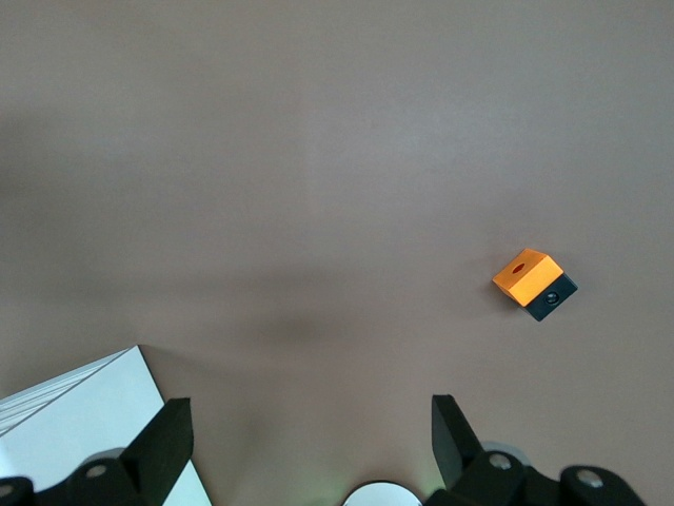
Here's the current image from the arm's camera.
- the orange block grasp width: 7.6cm
